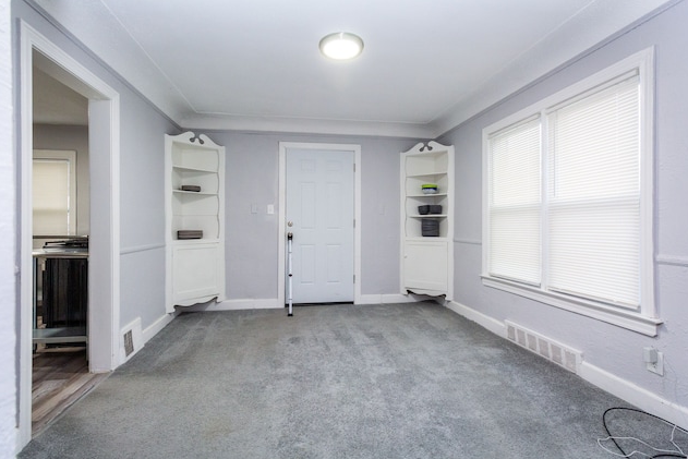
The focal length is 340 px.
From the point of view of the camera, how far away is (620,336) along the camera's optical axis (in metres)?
2.08

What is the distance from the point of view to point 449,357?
270 centimetres

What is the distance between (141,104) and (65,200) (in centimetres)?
239

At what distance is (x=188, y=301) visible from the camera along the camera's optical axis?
3.76 metres

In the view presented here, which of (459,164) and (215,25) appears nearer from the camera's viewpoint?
(215,25)

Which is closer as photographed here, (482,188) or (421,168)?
(482,188)

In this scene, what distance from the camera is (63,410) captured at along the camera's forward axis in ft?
6.38

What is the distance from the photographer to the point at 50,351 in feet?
9.22

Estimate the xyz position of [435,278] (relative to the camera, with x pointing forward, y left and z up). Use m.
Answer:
(4.21, -1.13, -0.60)

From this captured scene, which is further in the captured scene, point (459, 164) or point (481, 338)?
point (459, 164)

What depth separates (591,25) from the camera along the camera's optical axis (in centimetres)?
215

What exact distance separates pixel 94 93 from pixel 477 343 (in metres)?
3.52

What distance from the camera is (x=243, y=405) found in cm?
201

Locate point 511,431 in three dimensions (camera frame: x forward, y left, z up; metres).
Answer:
(1.75, -0.86, -1.03)

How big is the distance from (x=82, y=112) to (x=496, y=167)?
458cm

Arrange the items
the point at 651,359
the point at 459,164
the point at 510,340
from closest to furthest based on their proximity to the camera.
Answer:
the point at 651,359
the point at 510,340
the point at 459,164

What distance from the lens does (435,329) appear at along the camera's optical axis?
3376 millimetres

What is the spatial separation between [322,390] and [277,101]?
2.78 metres

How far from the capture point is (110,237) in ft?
8.20

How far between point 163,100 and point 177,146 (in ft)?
1.88

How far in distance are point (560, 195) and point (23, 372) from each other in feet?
11.3

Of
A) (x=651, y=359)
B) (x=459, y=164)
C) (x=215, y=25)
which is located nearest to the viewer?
(x=651, y=359)

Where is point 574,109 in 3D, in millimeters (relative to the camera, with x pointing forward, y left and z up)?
(2455, -1645, 857)
